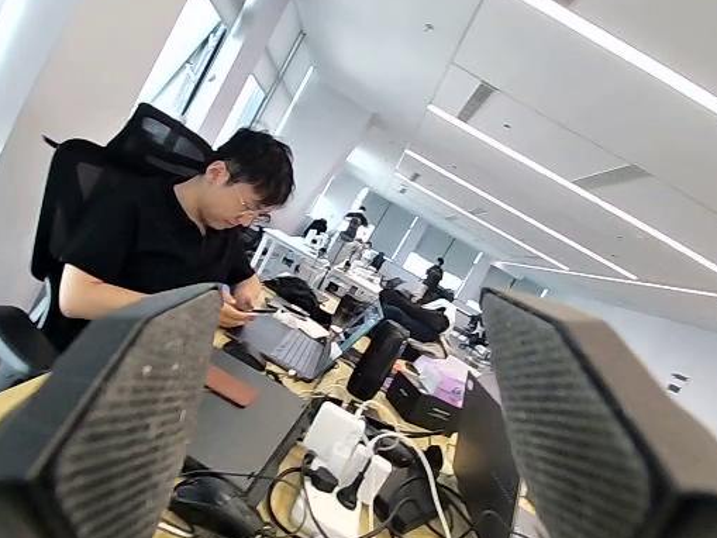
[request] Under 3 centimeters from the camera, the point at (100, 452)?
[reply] Nope
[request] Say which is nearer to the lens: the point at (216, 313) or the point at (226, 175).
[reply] Closer: the point at (216, 313)
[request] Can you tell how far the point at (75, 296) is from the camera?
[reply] Somewhere near 83.5 centimeters.
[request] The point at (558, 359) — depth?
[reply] Roughly 6.8 centimeters from the viewpoint.
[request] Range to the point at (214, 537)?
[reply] It's about 44.5 centimeters away.
